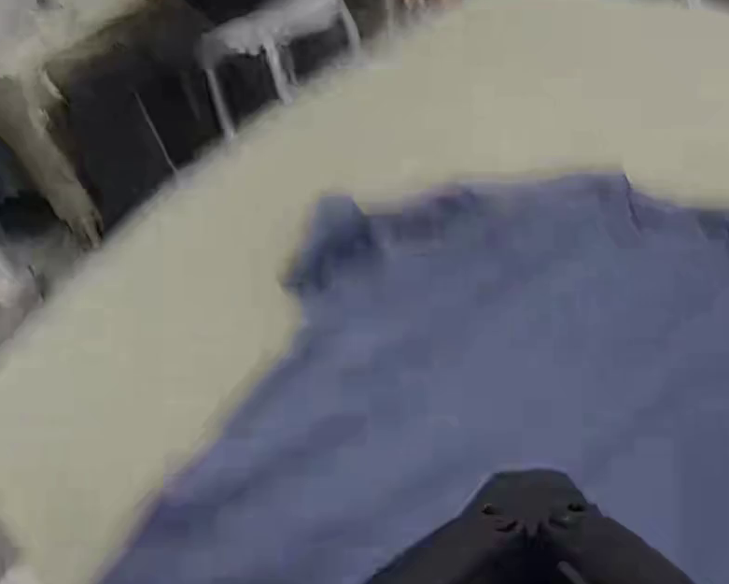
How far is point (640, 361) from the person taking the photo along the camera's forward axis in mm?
312

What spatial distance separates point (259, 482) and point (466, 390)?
14.4cm

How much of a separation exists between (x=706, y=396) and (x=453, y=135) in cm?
37.5

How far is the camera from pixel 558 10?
75.7cm

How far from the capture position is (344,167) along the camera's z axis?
0.543m

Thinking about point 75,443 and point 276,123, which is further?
point 276,123

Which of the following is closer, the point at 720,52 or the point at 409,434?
the point at 409,434

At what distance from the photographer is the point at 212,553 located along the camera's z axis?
29.9cm

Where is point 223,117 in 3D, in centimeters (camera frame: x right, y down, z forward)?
(-37.9, -43.1, 131.0)

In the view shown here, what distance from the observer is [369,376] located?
1.163 feet

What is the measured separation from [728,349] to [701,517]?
12.2cm

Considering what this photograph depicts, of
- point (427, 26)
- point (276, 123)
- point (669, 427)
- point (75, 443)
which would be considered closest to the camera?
point (669, 427)

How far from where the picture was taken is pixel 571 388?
313 mm

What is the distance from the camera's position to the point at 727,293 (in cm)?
32.2

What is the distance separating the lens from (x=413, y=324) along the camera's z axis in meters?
0.374

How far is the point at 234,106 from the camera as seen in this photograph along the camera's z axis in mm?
1310

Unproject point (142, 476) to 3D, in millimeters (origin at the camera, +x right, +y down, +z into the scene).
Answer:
(-161, 127, 349)

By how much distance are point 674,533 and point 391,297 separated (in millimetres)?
249

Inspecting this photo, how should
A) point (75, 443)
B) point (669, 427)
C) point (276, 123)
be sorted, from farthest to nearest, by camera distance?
point (276, 123)
point (75, 443)
point (669, 427)

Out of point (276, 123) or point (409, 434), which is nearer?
point (409, 434)

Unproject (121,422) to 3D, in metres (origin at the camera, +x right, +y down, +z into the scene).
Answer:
(-0.191, 0.099, 0.386)

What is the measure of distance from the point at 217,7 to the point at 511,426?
1.041 meters

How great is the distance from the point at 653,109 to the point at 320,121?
1.295ft
